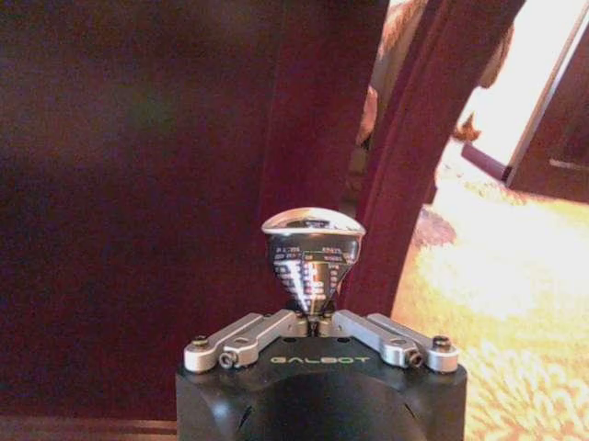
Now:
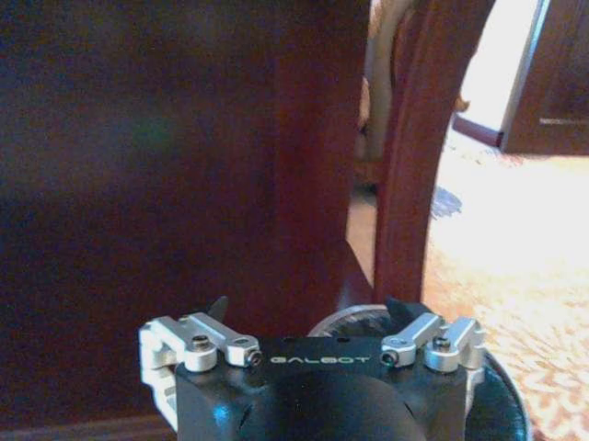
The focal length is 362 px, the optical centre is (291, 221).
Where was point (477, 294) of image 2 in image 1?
[453, 333]
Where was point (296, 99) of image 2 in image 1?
[296, 98]
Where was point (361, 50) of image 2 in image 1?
[373, 57]
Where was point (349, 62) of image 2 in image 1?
[358, 68]
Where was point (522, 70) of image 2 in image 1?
[541, 108]
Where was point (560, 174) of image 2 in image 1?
[561, 219]
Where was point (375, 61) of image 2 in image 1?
[391, 73]
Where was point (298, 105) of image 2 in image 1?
[297, 104]
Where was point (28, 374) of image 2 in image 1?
out of view
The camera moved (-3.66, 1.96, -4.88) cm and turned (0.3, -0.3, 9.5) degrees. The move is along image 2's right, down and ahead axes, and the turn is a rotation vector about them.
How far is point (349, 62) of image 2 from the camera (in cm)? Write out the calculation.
In image 1: (358, 68)
Lens distortion: small
With the camera's turn undone = (358, 68) rotated by (-0.3, 0.3, -9.5) degrees = (334, 61)
Disparity in x = 334 - 349 = -15 px
Pixels from centre = 334 - 291 = 43 px
Depth = (focal length * move right - pixels from centre * move ahead) / disparity = (362 * (-3.66) - 43 * (-4.88)) / (-15) = (-1324.92 - (-209.84)) / (-15) = -1115.08 / (-15) = 74.3 cm
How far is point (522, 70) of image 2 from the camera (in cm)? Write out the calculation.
In image 1: (541, 108)
Lens distortion: small
With the camera's turn undone = (541, 108) rotated by (-0.3, 0.3, -9.5) degrees = (521, 70)
Disparity in x = 521 - 522 = -1 px, too small to triangulate
Estimated depth ≈ 170.0 cm
